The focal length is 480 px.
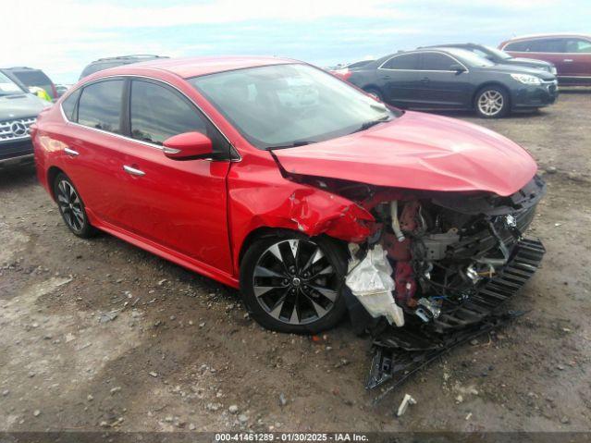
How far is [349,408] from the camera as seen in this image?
8.09 feet

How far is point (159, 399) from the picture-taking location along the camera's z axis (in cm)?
264

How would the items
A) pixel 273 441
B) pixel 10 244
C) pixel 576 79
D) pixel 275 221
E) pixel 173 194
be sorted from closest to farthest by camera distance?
pixel 273 441
pixel 275 221
pixel 173 194
pixel 10 244
pixel 576 79

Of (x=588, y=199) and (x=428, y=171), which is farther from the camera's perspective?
(x=588, y=199)

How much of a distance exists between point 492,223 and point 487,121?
7.72m

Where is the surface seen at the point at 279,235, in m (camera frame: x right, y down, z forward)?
(-0.09, 0.08, 2.82)

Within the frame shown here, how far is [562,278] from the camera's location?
3.47 meters

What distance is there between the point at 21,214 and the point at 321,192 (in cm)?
467

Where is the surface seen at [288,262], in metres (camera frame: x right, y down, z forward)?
(-0.04, 0.25, 2.88)

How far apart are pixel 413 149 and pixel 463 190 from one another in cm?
47

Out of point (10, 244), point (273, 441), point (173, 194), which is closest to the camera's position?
point (273, 441)

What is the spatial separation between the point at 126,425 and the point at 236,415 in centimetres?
57

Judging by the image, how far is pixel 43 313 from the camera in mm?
3599

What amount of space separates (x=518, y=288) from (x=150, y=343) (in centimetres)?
236

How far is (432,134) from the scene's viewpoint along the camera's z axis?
3.09 m

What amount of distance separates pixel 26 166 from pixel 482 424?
6929mm

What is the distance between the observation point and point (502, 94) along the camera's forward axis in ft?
31.9

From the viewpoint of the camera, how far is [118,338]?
3219mm

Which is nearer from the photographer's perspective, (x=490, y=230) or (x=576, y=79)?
(x=490, y=230)

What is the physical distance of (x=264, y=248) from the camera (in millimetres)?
2914

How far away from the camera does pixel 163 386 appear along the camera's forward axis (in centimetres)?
273

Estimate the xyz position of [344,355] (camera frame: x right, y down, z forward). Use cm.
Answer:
(29, 80, 284)

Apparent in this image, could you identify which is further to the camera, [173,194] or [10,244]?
[10,244]
